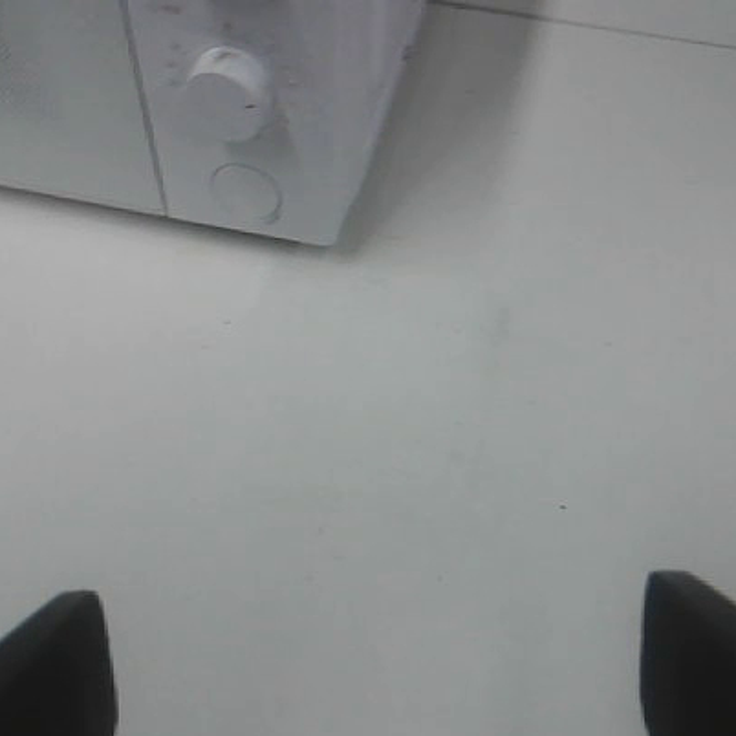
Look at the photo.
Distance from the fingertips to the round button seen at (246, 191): 0.36 m.
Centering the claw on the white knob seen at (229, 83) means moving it 0.05 m to the left and 0.06 m up.
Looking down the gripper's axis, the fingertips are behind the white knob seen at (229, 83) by 0.30 m.
